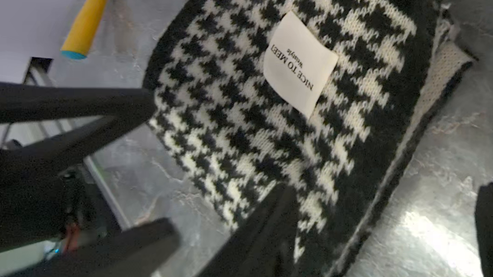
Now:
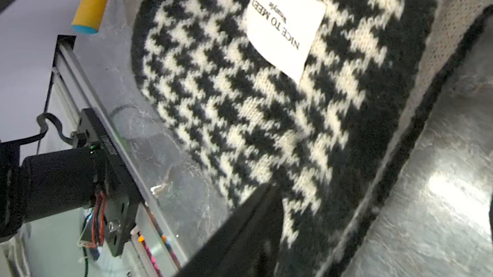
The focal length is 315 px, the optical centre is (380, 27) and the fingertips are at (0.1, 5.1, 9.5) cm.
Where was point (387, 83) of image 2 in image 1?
[389, 122]
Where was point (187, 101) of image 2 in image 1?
[198, 131]
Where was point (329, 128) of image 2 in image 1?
[336, 157]
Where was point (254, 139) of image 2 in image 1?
[264, 167]
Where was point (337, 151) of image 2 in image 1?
[343, 176]
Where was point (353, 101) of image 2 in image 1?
[360, 135]
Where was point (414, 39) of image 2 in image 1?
[412, 90]
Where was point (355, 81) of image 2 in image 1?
[361, 119]
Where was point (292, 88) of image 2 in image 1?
[302, 122]
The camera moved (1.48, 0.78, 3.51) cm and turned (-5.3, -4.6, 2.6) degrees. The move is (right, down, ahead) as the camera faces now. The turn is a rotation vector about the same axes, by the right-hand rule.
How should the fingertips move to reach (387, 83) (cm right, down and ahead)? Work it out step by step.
Same point in image 1: (389, 122)
Lens distortion: small
Corrected for the turn = (389, 122) rotated by (5.3, 4.6, -2.6) degrees = (418, 90)
Shift in x = 418 - 387 = 31 px
Pixels from centre = 418 - 380 = 38 px
Depth = (focal length * move right - pixels from centre * move ahead) / shift = (315 * 1.48 - 38 * 3.51) / 31 = (466.2 - 133.38) / 31 = 332.82 / 31 = 10.7 cm
Right of the camera = (x - centre x) * depth / focal length = (387 - 380) * 10.7 / 315 = 0.2 cm
Down from the camera = (y - centre y) * depth / focal length = (83 - 27) * 10.7 / 315 = 1.9 cm
Offset = (right, down, depth) - fingertips = (0.2, 1.9, 10.7) - (0.1, 5.1, 9.5) = (0.1, -3.2, 1.2) cm
Between the fingers? no
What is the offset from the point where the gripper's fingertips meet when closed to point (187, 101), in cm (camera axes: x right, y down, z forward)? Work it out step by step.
Same point in image 1: (198, 131)
Lens distortion: small
Corrected for the turn = (198, 131) rotated by (5.3, 4.6, -2.6) degrees = (238, 103)
Shift in x = 238 - 187 = 51 px
Pixels from centre = 238 - 380 = -142 px
Depth = (focal length * move right - pixels from centre * move ahead) / shift = (315 * 1.48 - (-142) * 3.51) / 51 = (466.2 - (-498.42)) / 51 = 964.62 / 51 = 18.9 cm
Right of the camera: about -11.6 cm
Down from the camera: about 4.1 cm
Offset = (right, down, depth) - fingertips = (-11.6, 4.1, 18.9) - (0.1, 5.1, 9.5) = (-11.7, -1.0, 9.4) cm
Between the fingers? no
